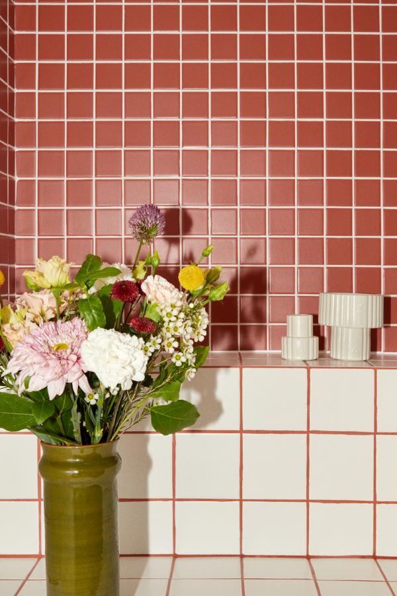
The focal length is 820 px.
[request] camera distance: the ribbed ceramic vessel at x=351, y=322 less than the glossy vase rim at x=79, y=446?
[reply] No.
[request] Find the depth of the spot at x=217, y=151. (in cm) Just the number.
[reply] 139.2
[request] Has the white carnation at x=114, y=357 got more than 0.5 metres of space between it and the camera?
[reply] Yes.
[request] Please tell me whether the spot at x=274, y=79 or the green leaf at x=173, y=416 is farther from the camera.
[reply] spot at x=274, y=79
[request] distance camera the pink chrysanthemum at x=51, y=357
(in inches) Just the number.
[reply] 36.5
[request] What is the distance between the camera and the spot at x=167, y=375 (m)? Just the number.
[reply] 1.033
